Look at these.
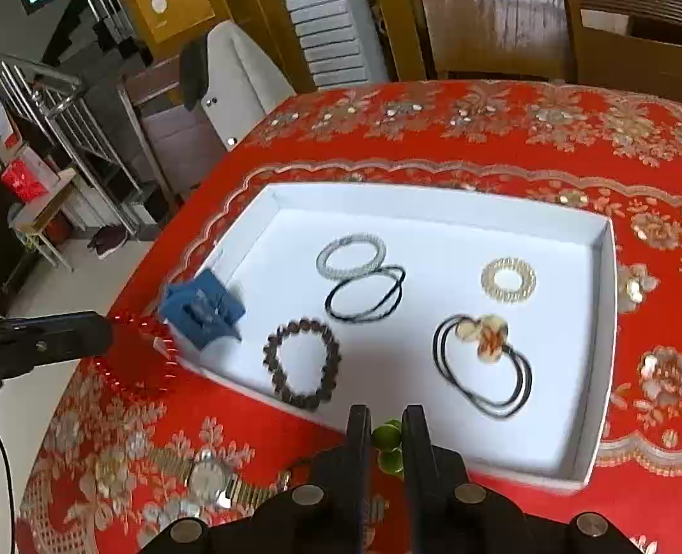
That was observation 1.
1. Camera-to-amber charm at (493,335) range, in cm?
25.1
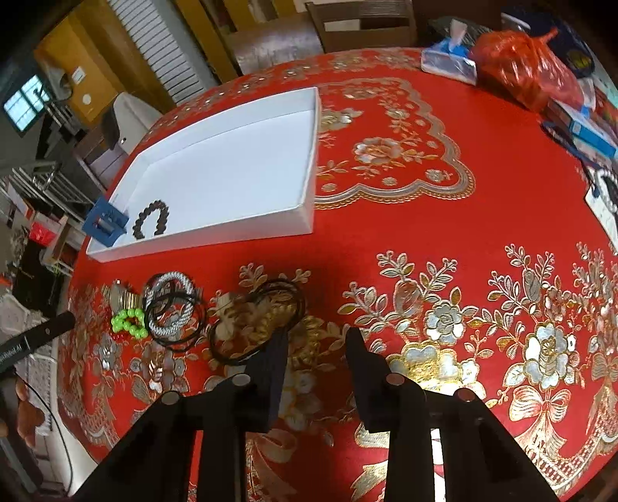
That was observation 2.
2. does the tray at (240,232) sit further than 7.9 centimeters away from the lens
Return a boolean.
true
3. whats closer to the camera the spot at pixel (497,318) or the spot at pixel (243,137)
spot at pixel (497,318)
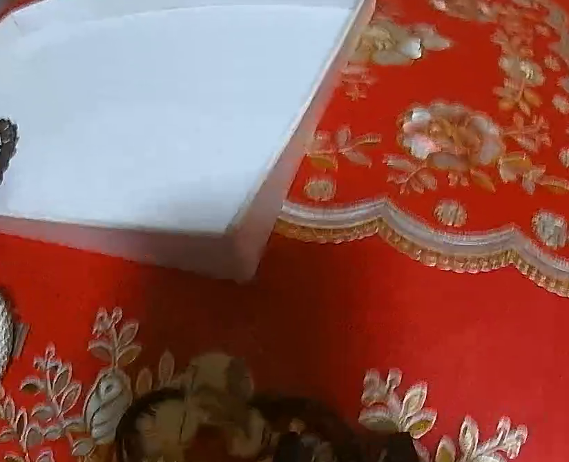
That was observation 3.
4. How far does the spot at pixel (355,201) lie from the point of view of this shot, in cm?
16.4
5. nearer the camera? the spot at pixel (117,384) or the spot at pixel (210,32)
spot at pixel (117,384)
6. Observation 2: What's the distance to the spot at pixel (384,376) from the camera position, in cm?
8.0
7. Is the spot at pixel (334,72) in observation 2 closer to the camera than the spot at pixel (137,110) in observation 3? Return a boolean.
false
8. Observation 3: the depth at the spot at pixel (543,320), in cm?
12.9
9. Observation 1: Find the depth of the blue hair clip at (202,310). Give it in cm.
30.7
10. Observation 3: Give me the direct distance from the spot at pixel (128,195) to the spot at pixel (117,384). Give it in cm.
8.3
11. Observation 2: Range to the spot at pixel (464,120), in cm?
19.9
